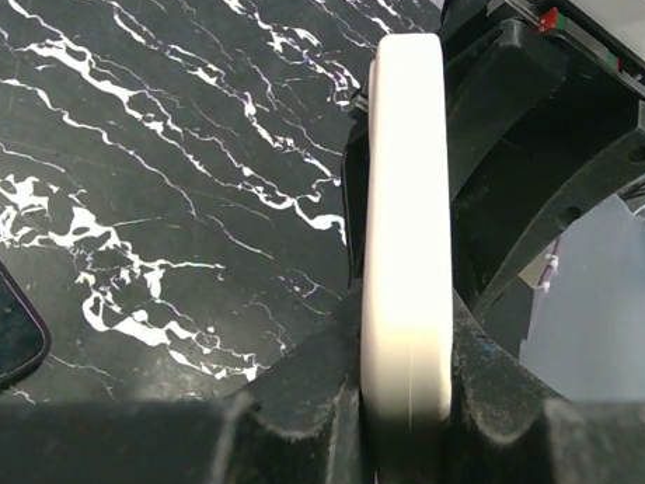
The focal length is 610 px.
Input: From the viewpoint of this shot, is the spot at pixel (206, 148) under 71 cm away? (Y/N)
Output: Y.
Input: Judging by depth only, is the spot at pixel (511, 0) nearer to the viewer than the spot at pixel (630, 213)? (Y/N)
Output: Y.
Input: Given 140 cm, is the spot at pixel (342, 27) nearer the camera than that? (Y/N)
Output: Y.
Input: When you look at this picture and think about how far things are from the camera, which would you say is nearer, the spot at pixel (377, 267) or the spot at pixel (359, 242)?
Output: spot at pixel (377, 267)
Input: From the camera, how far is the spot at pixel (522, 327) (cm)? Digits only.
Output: 57.2
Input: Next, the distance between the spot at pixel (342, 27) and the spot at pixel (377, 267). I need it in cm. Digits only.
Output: 54.7
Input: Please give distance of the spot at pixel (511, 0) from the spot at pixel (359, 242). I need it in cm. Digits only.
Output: 10.2
